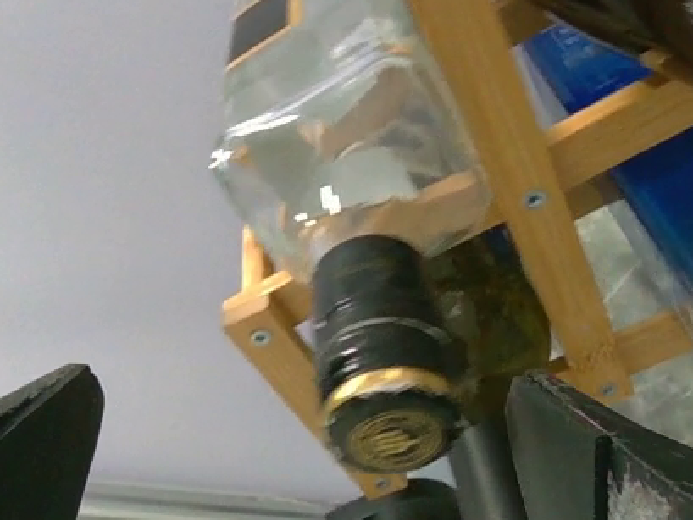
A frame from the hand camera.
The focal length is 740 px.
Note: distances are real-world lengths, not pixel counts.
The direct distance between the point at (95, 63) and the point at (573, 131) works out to 390 millimetres.
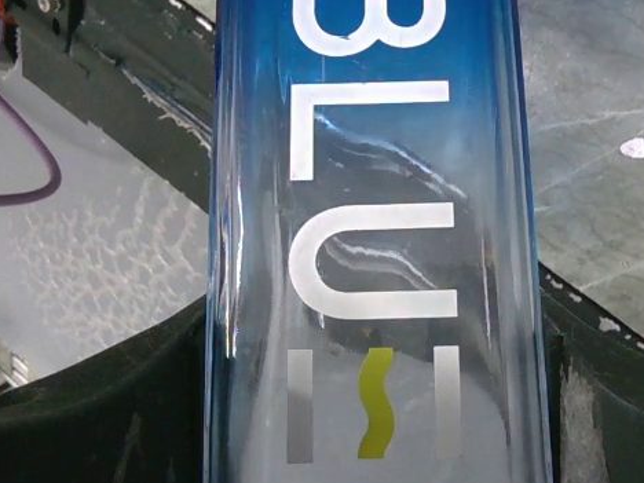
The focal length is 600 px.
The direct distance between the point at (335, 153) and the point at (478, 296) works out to 36 millimetres.
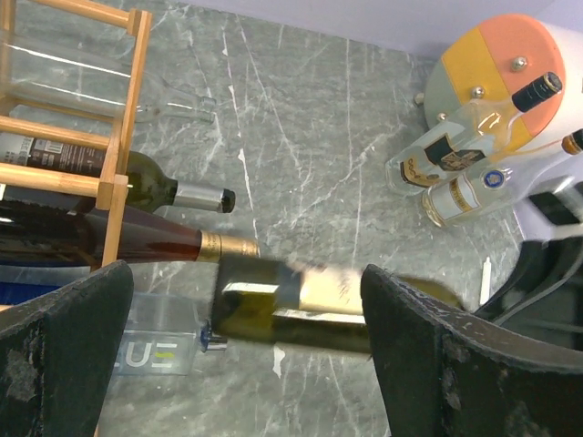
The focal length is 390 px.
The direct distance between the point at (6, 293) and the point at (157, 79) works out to 346 millimetres.
